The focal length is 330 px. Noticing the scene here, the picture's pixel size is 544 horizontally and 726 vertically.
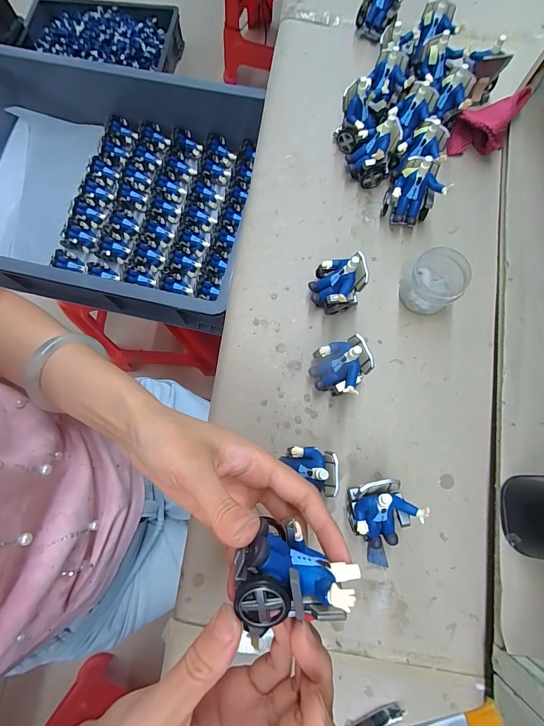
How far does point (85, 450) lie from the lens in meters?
0.325

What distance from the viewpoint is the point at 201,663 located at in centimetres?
15.5

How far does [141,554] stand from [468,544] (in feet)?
1.170

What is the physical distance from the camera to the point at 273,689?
180 mm

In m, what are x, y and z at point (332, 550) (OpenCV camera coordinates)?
(0.035, 0.107, 0.191)

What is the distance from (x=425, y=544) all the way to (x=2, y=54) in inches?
41.04

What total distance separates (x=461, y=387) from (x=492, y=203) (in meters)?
0.220

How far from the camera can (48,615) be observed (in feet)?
0.885

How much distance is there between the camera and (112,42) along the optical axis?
1.486 metres

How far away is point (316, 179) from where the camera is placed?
0.400 meters

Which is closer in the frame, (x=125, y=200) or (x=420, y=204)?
(x=420, y=204)

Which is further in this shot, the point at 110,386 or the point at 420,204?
the point at 420,204

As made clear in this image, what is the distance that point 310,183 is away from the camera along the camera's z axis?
1.308ft

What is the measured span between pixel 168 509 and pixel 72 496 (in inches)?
7.04

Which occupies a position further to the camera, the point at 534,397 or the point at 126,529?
the point at 126,529

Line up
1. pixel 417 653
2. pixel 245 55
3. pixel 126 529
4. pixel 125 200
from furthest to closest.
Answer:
pixel 245 55 > pixel 125 200 > pixel 126 529 > pixel 417 653

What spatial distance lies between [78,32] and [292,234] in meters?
1.924

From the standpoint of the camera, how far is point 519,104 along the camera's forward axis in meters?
0.376

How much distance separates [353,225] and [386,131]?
9.5 cm

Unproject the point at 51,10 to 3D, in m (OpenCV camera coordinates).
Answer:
(-1.004, -1.604, 1.524)

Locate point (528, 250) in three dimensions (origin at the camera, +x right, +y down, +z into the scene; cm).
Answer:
(27.2, -11.9, 35.5)

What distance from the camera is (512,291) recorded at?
339 millimetres

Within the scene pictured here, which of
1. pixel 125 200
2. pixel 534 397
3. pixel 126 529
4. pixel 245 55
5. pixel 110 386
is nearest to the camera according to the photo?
pixel 110 386
